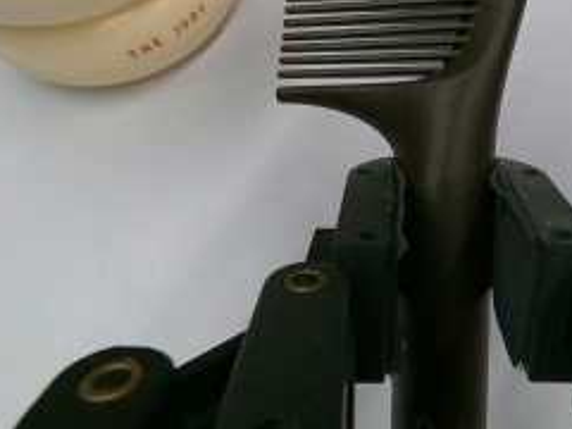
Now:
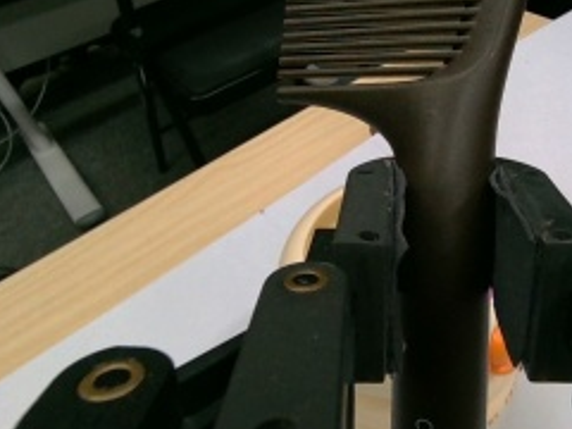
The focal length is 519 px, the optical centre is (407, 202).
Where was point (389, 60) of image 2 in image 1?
moved
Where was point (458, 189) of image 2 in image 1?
moved
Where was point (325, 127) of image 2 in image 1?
out of view
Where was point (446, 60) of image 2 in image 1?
moved
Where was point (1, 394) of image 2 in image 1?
out of view
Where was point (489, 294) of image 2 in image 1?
on the gripper
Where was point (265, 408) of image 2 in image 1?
on the gripper
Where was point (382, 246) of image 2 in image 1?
on the gripper
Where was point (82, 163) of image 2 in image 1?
out of view
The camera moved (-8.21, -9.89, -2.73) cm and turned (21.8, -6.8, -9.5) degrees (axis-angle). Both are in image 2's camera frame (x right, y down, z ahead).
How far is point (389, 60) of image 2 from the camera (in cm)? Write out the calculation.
In image 1: it moved, so can't triangulate
Depth: about 9.8 cm
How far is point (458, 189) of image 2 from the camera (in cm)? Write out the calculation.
In image 1: it moved, so can't triangulate
Depth: about 9.7 cm
